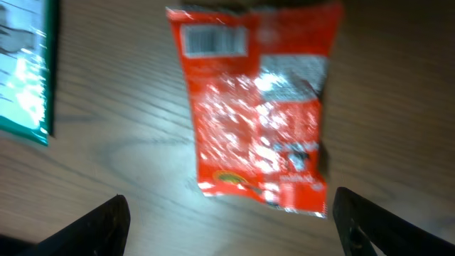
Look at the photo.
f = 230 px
> how far is the green packet located at <29, 16> off the gripper centerline, left or right? Give it in inches.
5.7 left
> how far is the red snack packet located at <253, 53> off the gripper centerline, left or right? Give it in inches.
0.7 right
> What's the tool-frame vertical offset between the gripper's line and the red snack packet located at <253, 53>? Give it in inches.
2.1 up
> up or down in the cam view to aim at the green packet located at <29, 16>
up
> How far away does the green packet located at <29, 16> sit from the point where this was shot? Give it in inches.
6.6
> how far till the fingertips are even with the red snack packet located at <253, 53>
Give it in inches.
3.1
